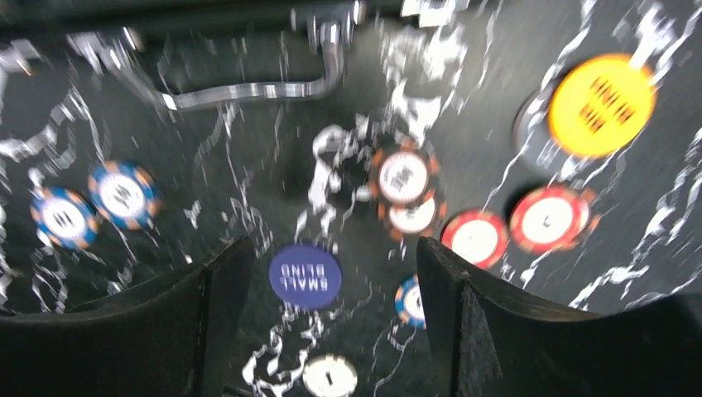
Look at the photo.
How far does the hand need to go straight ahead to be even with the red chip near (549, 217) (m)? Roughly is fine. 0.04m.
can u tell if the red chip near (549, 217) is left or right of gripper Right.
